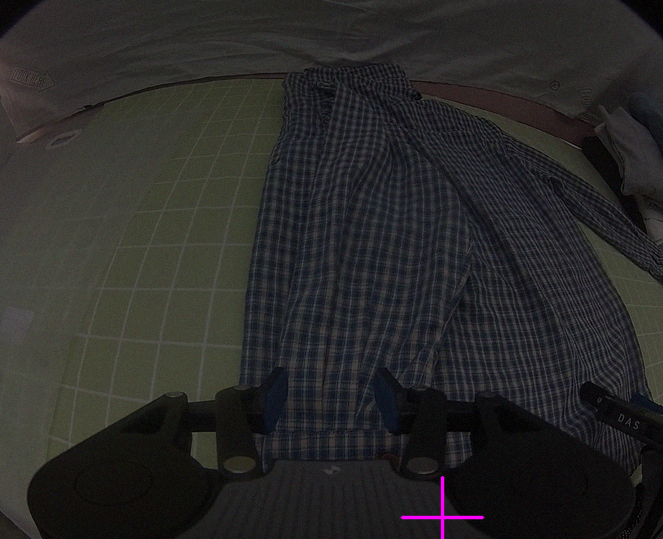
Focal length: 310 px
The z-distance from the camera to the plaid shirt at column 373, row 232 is 25.1 centimeters.
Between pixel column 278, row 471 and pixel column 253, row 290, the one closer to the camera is pixel column 278, row 471.
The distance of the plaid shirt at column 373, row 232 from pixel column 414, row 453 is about 20.9 centimeters.
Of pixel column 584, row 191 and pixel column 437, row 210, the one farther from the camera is pixel column 584, row 191.
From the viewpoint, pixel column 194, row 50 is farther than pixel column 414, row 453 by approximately 32.4 centimeters.
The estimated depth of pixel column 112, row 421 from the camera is 17.2 centimeters.
